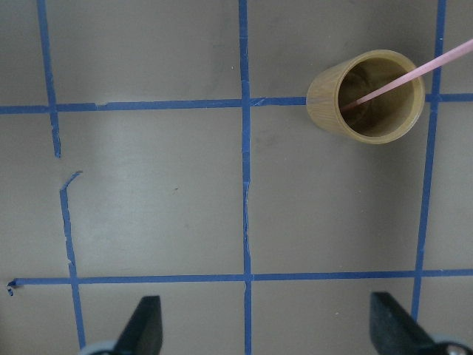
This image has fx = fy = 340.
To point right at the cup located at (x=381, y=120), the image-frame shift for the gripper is up.
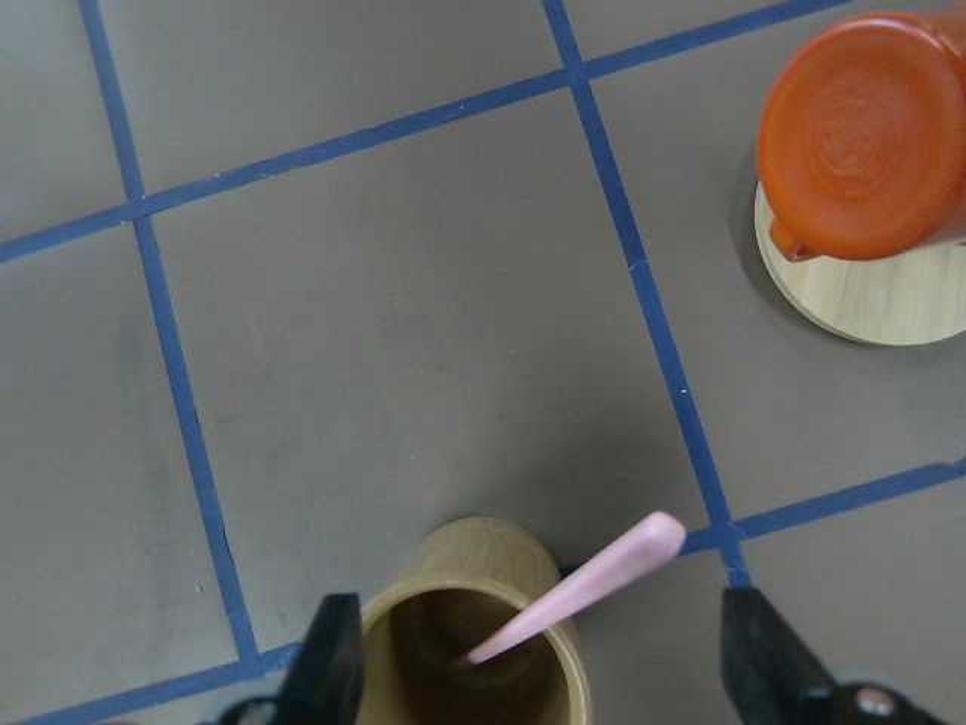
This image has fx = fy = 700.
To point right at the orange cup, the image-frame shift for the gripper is up.
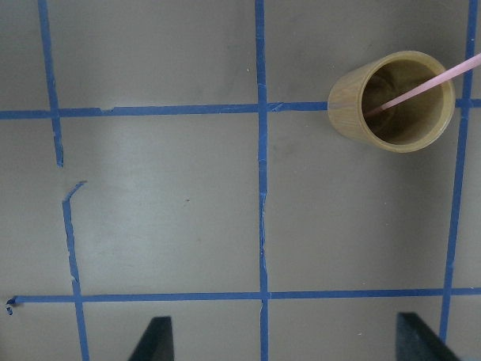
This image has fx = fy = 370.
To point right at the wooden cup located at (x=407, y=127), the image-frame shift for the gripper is up.
